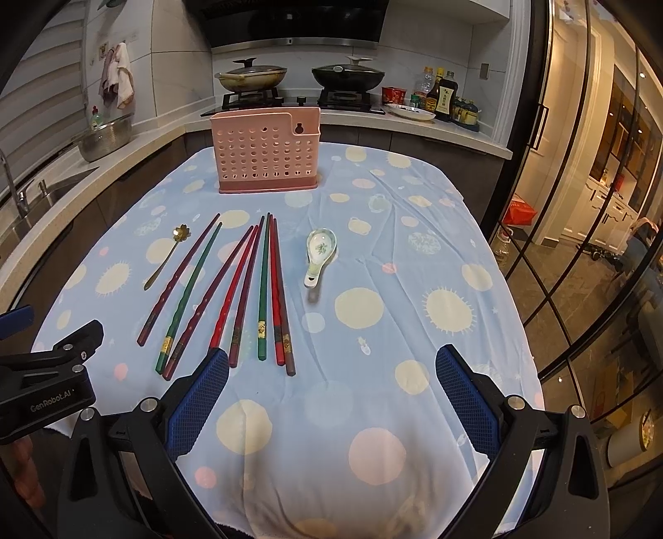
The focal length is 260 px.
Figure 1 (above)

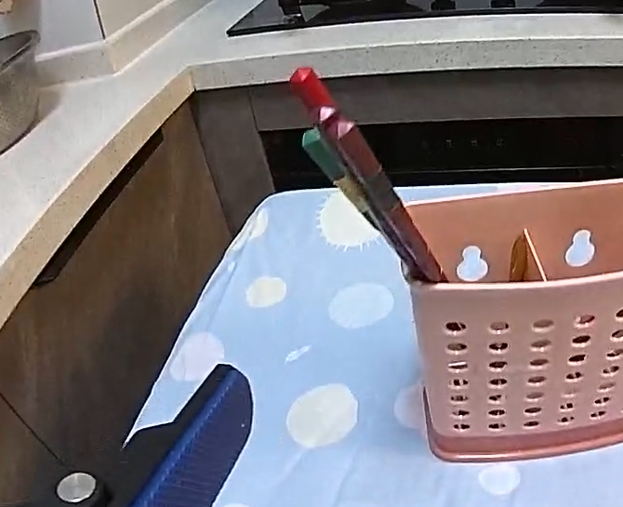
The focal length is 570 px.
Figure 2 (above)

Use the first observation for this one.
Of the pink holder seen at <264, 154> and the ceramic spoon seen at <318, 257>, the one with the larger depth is the pink holder.
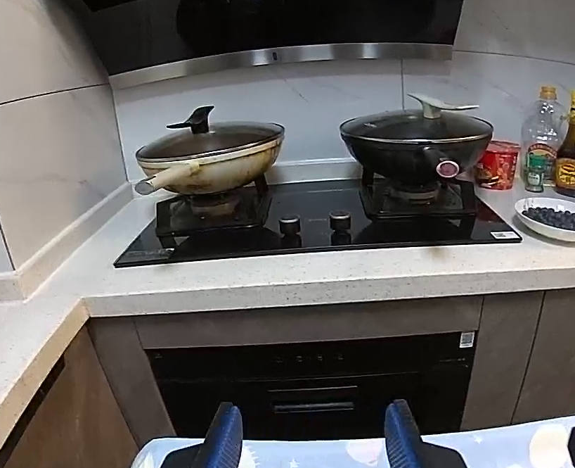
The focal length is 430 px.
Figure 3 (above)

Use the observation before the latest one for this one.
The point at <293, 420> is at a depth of 0.359 meters.
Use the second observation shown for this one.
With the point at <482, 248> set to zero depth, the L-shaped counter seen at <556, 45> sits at 0.344 meters.
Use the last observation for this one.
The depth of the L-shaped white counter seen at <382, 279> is 0.635 meters.
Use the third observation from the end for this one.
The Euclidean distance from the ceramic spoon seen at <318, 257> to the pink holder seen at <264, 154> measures 0.218 meters.
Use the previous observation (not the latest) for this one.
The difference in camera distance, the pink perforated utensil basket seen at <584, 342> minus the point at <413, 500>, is -0.062 meters.
